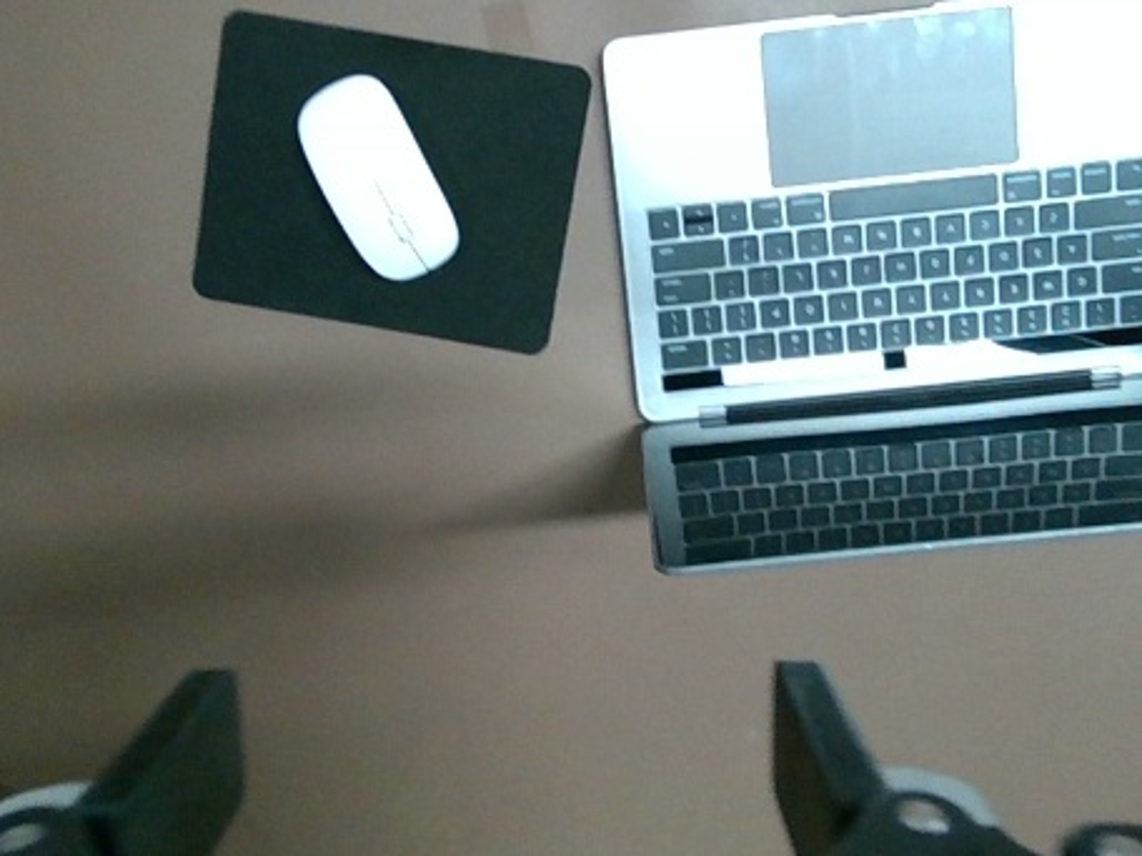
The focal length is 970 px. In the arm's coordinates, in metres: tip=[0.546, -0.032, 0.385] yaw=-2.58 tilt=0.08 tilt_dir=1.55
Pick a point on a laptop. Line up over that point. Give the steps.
Laptop: pixel (895, 214)
Spot straight below the gripper: (585, 327)
Offset right in the image ≈ 0.170 m
Offset up in the image ≈ 0.061 m
Image right, in the arm's axes = (cos(yaw), sin(yaw)) = (cos(-2.58), sin(-2.58)) = (-0.846, -0.533)
Image up, in the arm's axes = (-sin(yaw), cos(yaw)) = (0.533, -0.846)
Move = offset right × image right + offset up × image up = 0.170 × (-0.846, -0.533) + 0.061 × (0.533, -0.846) = (-0.111, -0.142) m
New position = tip + move = (0.546, -0.032) + (-0.111, -0.142) = (0.435, -0.174) m
Length of the move = √((-0.111)² + (-0.142)²) = 0.180 m
Lined up to begin with (within 0.02 m)? 0.180 ≥ 0.02, so no
